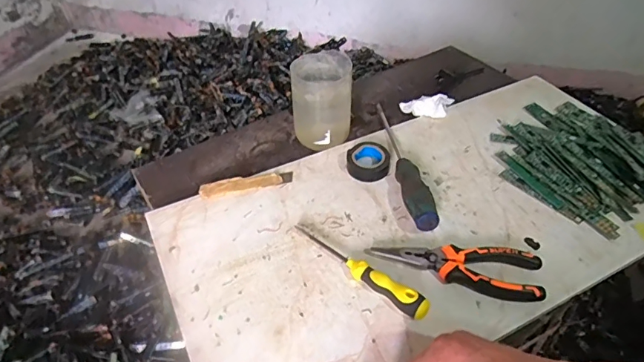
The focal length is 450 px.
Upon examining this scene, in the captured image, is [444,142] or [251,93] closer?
[444,142]

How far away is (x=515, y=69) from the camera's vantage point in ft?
4.082

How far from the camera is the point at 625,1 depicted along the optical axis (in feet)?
3.588

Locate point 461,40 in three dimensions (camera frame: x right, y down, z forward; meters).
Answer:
(0.388, -0.390, 1.256)

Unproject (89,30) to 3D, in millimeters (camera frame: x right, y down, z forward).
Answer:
(-818, -531, 1592)

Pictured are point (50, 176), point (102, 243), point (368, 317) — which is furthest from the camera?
point (50, 176)

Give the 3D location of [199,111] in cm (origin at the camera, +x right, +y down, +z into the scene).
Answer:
(-35.1, -19.8, 129.3)

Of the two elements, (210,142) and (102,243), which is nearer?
(210,142)

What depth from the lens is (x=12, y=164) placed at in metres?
1.154

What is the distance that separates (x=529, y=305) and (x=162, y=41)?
56.87 inches

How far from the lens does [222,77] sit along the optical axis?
4.488ft

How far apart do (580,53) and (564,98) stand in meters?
0.616

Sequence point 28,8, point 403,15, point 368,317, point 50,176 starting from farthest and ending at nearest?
1. point 28,8
2. point 403,15
3. point 50,176
4. point 368,317

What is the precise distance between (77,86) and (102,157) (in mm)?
343

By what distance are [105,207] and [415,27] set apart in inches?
36.80

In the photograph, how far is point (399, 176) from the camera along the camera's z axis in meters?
0.514

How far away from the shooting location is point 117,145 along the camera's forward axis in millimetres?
1211

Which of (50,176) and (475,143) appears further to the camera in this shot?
(50,176)

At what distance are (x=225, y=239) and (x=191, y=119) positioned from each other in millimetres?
878

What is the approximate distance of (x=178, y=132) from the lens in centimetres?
124.7

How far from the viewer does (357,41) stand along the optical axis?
135.2 cm

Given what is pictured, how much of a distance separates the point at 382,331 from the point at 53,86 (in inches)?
52.46

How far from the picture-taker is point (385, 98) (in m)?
0.662
